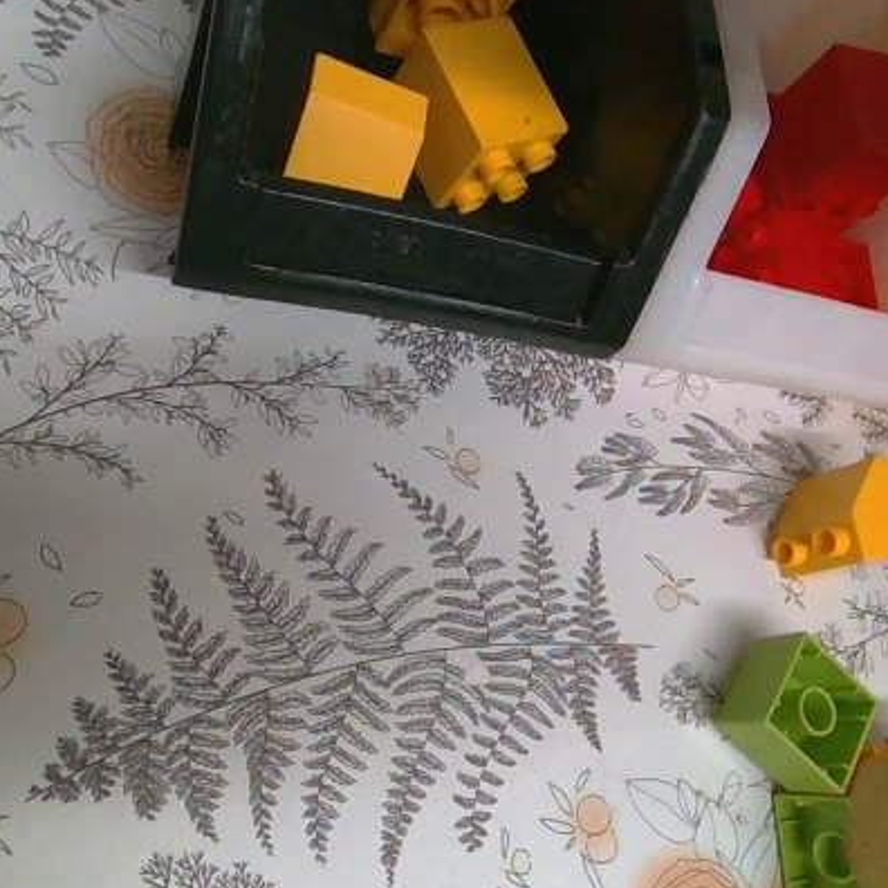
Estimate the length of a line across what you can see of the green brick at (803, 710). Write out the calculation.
Real size ≈ 3.7 cm
Endpoints: (755, 764), (844, 666)
Size in pixels = sqrt((844 - 755)^2 + (764 - 666)^2) = 132 px
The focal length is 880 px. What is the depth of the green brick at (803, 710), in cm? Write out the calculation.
Depth = focal length * real size / size in pixels = 880 * 3.7 / 132 = 24.7 cm
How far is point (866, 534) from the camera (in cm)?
25.2
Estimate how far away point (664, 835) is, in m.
0.235
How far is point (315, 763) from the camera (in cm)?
20.5
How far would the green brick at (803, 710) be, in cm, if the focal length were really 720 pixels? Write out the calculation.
Depth = focal length * real size / size in pixels = 720 * 3.7 / 132 = 20.2 cm
